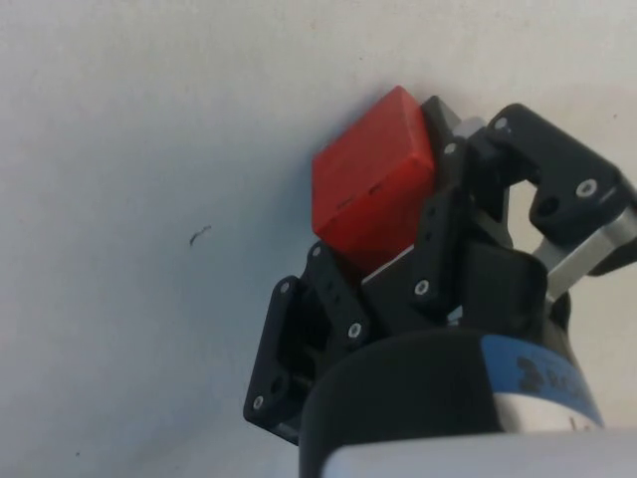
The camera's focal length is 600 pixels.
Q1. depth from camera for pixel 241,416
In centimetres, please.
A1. 39.5 centimetres

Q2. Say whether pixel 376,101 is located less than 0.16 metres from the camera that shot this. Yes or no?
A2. No

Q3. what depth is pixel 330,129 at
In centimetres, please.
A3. 26.5 centimetres

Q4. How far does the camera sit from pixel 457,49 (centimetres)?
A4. 24.3 centimetres

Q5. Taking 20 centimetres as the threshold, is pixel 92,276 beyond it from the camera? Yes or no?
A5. Yes

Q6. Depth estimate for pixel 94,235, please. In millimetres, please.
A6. 301 millimetres

